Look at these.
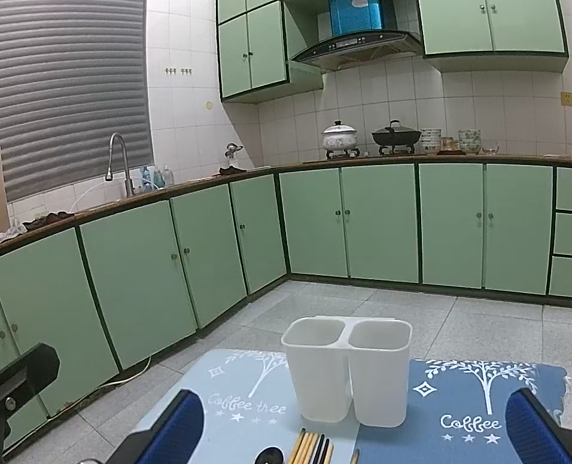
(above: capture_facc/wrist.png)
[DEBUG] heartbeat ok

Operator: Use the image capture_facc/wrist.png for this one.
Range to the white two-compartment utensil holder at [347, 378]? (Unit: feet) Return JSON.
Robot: {"value_ft": 1.3}
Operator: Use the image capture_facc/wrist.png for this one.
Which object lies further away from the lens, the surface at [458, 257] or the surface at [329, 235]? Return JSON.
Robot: {"value": "surface at [329, 235]"}
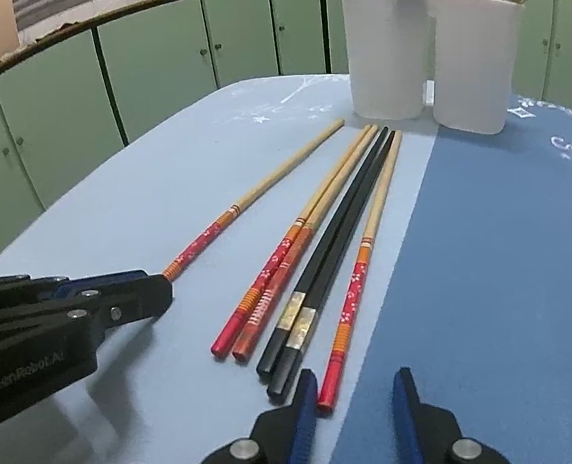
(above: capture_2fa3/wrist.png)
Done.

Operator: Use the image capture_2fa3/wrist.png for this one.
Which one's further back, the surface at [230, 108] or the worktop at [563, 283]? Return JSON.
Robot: {"value": "surface at [230, 108]"}
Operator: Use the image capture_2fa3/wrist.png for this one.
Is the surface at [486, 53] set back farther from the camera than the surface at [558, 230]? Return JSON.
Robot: {"value": true}
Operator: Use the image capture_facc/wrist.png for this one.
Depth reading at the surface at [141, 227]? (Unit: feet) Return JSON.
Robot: {"value_ft": 5.3}
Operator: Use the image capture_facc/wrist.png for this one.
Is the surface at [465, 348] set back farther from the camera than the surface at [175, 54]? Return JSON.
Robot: {"value": false}
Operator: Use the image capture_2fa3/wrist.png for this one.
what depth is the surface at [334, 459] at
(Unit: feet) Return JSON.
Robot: {"value_ft": 0.3}
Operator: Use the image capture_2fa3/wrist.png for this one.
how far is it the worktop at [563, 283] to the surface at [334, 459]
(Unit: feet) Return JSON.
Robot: {"value_ft": 0.4}
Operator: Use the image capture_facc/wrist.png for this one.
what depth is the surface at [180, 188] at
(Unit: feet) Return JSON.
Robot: {"value_ft": 5.9}
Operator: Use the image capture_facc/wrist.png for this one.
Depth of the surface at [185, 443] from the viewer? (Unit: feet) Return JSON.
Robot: {"value_ft": 0.3}
